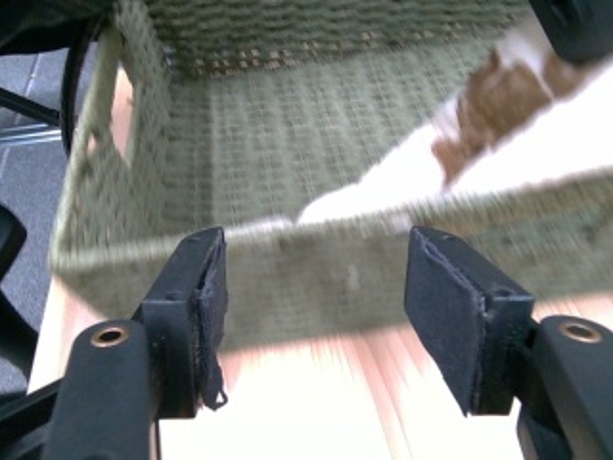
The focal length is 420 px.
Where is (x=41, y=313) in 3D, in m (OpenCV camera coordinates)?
(-0.636, 0.200, 0.956)

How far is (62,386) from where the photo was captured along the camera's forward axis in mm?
55

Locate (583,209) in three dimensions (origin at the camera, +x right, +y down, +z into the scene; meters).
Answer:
(0.115, -0.008, 0.180)

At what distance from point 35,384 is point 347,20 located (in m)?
0.354

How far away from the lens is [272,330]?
0.231 meters

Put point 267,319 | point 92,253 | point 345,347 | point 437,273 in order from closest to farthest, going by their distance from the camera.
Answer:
point 437,273 → point 92,253 → point 267,319 → point 345,347

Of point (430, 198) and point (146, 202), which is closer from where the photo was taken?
point (430, 198)

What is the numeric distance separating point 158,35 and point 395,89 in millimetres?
202

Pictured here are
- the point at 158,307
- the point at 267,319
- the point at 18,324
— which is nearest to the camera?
the point at 158,307

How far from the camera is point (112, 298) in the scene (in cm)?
17.0

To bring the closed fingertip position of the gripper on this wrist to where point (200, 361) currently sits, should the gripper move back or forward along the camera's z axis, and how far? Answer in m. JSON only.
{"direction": "back", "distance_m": 0.039}

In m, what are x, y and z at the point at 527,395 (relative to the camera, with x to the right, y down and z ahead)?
(0.037, 0.028, 0.073)

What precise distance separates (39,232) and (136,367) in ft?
4.025

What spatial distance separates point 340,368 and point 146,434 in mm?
208

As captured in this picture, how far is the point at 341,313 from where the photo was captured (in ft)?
0.740

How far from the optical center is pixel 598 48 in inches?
5.40

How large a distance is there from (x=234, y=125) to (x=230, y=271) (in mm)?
201

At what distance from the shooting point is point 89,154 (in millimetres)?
191

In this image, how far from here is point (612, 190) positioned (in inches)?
6.75

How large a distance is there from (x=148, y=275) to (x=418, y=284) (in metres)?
0.108

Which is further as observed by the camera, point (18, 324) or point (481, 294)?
point (18, 324)

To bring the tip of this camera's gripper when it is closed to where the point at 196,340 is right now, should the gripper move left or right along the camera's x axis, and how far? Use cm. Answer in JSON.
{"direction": "left", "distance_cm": 2.1}

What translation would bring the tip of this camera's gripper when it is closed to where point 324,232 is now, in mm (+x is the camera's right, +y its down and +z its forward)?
(5, -5, 46)

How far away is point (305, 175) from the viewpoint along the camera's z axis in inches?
12.36

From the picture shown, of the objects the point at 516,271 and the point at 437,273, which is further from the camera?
the point at 516,271

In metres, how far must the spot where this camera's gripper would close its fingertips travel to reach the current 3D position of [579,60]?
0.109

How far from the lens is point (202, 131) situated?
1.116 ft
